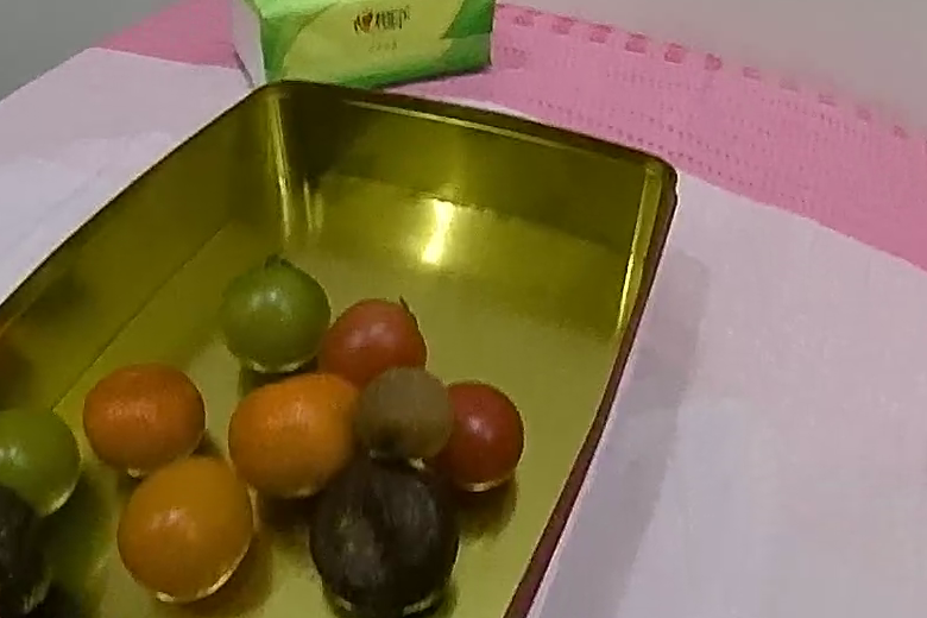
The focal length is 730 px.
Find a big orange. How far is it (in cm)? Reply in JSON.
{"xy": [288, 435], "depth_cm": 19.0}
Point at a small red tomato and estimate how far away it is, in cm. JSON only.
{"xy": [479, 456], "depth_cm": 19.8}
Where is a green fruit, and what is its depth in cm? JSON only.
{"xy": [275, 313], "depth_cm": 22.3}
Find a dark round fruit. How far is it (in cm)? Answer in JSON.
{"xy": [380, 522], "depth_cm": 17.7}
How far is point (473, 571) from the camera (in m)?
0.20
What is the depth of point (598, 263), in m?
0.27
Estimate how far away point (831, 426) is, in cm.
22.4
